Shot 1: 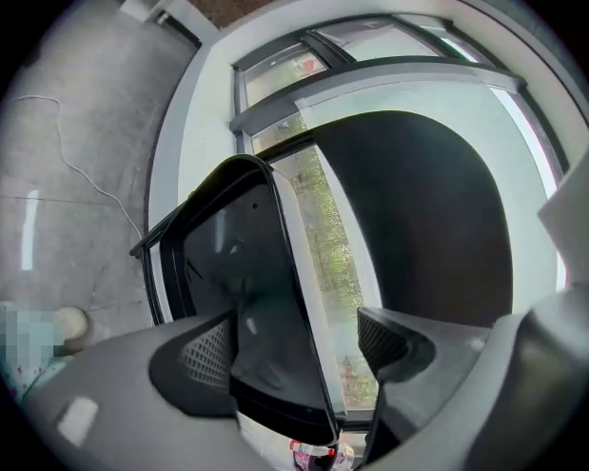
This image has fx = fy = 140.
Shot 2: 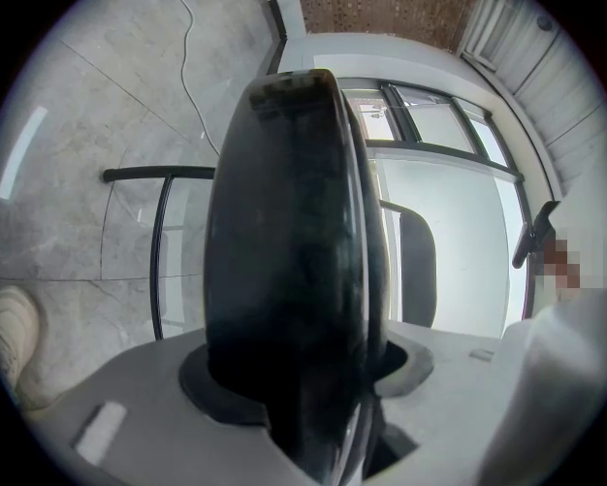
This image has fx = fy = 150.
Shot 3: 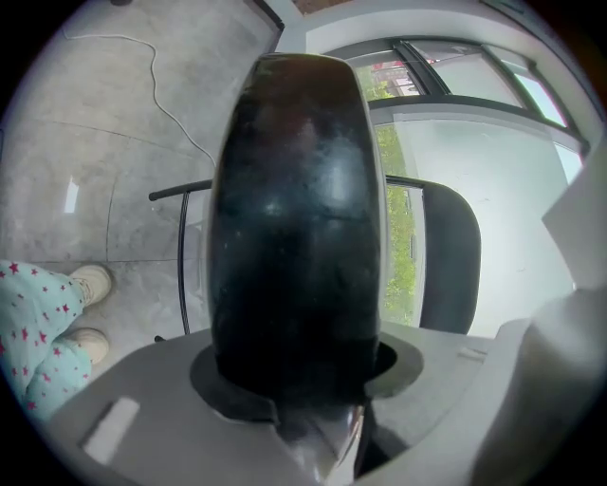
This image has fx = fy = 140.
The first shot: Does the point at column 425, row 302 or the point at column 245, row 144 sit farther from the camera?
point at column 245, row 144
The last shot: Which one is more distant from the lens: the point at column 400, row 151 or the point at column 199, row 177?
point at column 400, row 151
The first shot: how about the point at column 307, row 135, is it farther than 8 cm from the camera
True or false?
true
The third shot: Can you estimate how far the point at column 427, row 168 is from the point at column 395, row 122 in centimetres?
31.5
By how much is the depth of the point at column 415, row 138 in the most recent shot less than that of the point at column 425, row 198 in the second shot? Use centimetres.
25.6
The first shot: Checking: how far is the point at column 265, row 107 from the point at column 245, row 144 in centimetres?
20.7
